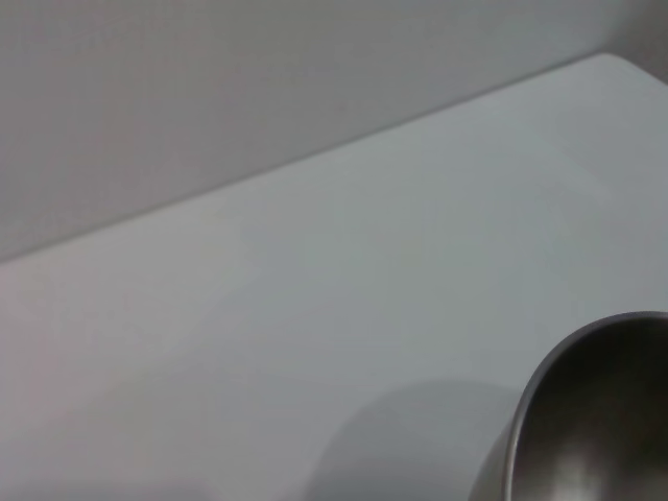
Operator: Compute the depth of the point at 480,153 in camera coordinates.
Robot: approximately 55.5 cm
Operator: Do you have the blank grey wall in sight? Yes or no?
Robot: yes
